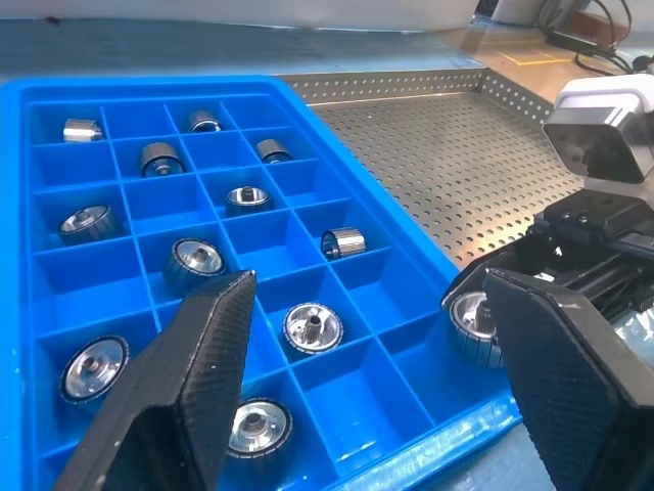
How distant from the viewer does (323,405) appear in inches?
8.44

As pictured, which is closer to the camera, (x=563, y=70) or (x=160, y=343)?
(x=160, y=343)

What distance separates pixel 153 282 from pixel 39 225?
0.076m

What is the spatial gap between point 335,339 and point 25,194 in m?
0.203

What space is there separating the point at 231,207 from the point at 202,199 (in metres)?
0.021

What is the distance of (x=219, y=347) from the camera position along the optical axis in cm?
7.6

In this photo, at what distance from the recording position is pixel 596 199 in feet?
0.673

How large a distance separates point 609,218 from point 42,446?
0.259m

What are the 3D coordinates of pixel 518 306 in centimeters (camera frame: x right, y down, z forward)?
(4.1, 1.3, 8.7)

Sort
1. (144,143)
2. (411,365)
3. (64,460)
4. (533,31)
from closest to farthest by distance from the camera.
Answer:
1. (64,460)
2. (411,365)
3. (144,143)
4. (533,31)

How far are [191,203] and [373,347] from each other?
175 millimetres

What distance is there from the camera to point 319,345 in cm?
21.8

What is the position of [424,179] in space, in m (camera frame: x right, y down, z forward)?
(0.100, -0.073, 0.427)

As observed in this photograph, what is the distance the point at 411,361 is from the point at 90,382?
0.172 metres

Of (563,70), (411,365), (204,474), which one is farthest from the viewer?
(563,70)

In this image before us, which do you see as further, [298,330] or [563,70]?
[563,70]

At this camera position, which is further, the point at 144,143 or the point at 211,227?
the point at 144,143

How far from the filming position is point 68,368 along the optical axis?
18.5 centimetres

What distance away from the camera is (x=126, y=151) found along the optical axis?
1.006 ft

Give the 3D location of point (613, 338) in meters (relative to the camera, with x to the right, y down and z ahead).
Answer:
(0.048, 0.015, 0.068)

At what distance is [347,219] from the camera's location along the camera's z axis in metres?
0.309

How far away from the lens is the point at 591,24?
3.318 feet

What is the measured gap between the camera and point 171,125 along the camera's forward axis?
340 millimetres
